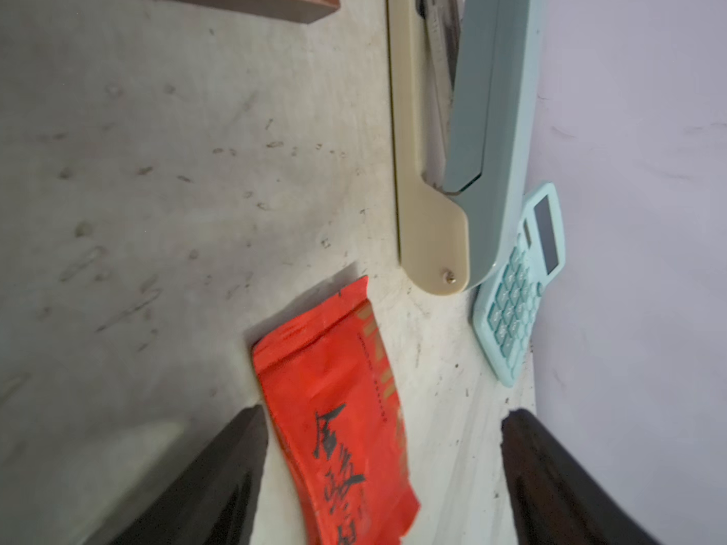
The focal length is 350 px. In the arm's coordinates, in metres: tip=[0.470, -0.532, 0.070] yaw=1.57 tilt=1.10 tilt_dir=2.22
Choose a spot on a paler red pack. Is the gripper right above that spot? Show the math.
Paler red pack: at (320, 361)
Where the gripper would land: (315, 407)
Gap right in the image ≈ 0.002 m
Gap up in the image ≈ 0.013 m
Image right, in the arm's axes = (cos(yaw), sin(yaw)) = (cos(1.57), sin(1.57)) = (0.001, 1.000)
Image up, in the arm's axes = (-sin(yaw), cos(yaw)) = (-1.000, 0.001)
Move = gap right × image right + gap up × image up = 0.002 × (0.001, 1.000) + 0.013 × (-1.000, 0.001) = (-0.013, 0.002) m
New position = tip + move = (0.470, -0.532) + (-0.013, 0.002) = (0.457, -0.530) m
Distance to move = √((-0.013)² + 0.002²) = 0.013 m
Lined up (within 0.02 m)? 0.013 < 0.02, so yes
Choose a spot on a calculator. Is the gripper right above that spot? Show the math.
Calculator: at (505, 308)
Where the gripper would land: (315, 407)
Gap right in the image ≈ 0.202 m
Gap up in the image ≈ 0.012 m
Image right, in the arm's axes = (cos(yaw), sin(yaw)) = (cos(1.57), sin(1.57)) = (0.001, 1.000)
Image up, in the arm's axes = (-sin(yaw), cos(yaw)) = (-1.000, 0.001)
Move = gap right × image right + gap up × image up = 0.202 × (0.001, 1.000) + 0.012 × (-1.000, 0.001) = (-0.012, 0.202) m
New position = tip + move = (0.470, -0.532) + (-0.012, 0.202) = (0.458, -0.330) m
Distance to move = √((-0.012)² + 0.202²) = 0.202 m
Lined up (within 0.02 m)? 0.202 ≥ 0.02, so no
